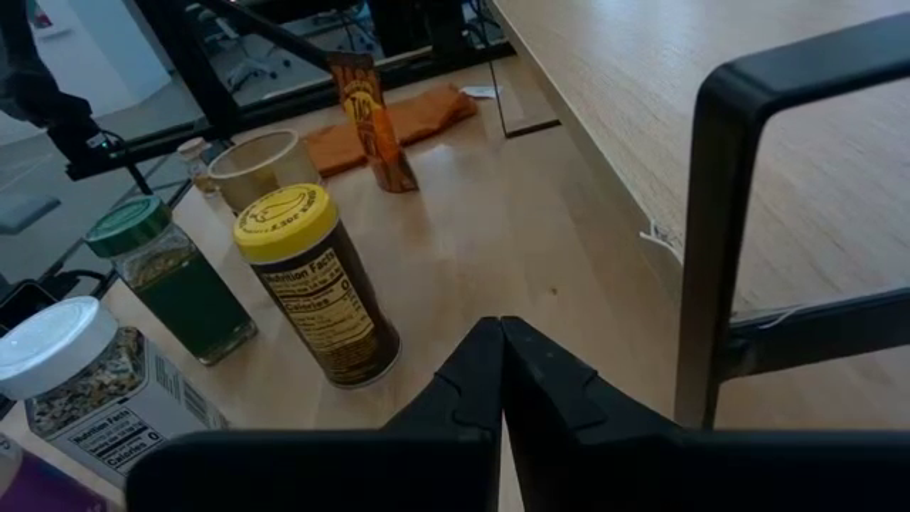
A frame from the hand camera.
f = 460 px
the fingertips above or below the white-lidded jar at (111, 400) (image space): above
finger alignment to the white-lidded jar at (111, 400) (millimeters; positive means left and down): (+157, +67)
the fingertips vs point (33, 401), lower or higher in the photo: higher
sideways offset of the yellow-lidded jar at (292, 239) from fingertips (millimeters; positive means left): +85
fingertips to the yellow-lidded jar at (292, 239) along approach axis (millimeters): 99
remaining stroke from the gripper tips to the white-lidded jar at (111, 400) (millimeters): 62
